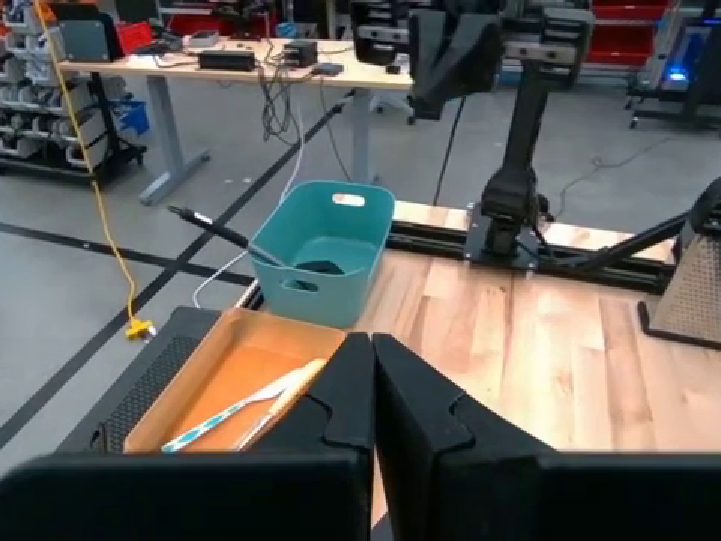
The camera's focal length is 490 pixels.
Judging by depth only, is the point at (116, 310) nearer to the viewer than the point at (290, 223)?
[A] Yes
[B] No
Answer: B
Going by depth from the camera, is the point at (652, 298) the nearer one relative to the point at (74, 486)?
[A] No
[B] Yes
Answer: A
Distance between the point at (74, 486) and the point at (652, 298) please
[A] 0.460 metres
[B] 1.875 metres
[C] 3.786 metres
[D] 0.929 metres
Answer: D
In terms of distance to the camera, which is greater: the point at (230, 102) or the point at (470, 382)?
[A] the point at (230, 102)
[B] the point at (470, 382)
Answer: A
